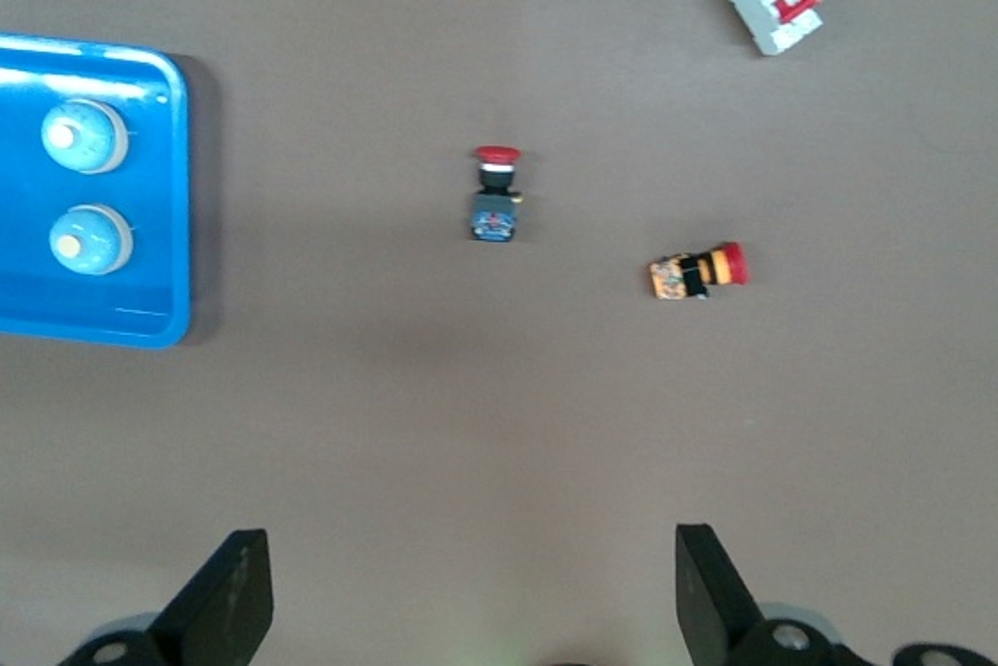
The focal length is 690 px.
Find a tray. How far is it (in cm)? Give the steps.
Position in the image: (6, 191)
Edges: (67, 41), (67, 337)
Apparent size = 337 - 41 = 296 px
Physical size ≈ 26.0 cm
Distance from the camera = focal length * physical size / apparent size = 690 * 26.0 / 296 = 60.6 cm
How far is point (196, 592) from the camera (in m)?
0.121
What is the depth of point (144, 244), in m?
0.632
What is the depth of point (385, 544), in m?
0.689
